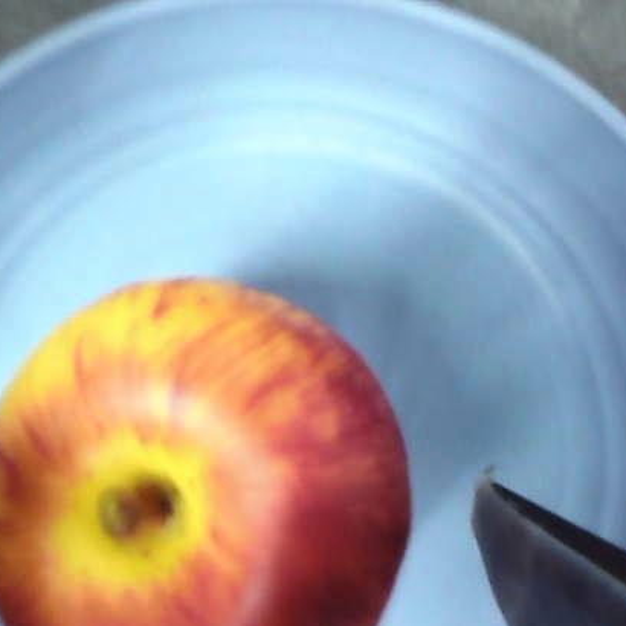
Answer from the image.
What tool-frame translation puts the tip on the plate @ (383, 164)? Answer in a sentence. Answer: The move is 3.4 centimetres right, 5.7 centimetres up and 5.8 centimetres forward.
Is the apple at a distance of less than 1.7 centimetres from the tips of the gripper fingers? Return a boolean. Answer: false
